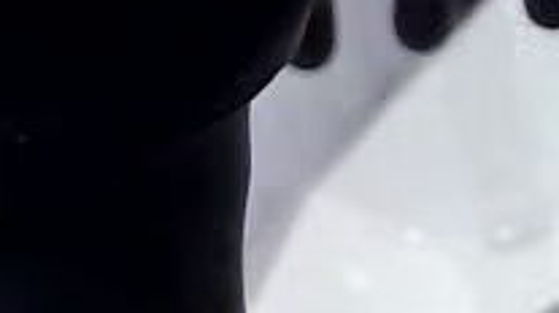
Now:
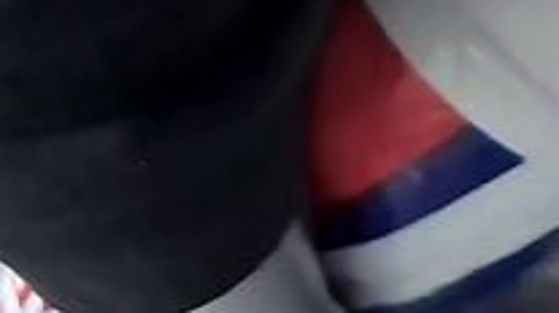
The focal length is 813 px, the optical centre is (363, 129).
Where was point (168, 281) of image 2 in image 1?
on the gripper
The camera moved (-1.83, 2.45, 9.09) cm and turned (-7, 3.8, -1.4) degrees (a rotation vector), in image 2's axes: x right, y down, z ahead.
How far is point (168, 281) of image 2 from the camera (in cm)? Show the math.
Match in image 1: it moves with the camera, so can't triangulate
Depth ≈ 7.5 cm
